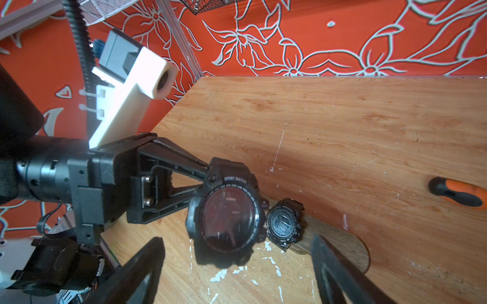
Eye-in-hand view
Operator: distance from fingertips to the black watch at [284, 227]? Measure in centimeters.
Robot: 17.3
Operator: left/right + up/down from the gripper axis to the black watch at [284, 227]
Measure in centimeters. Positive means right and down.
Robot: 6.6, 11.7
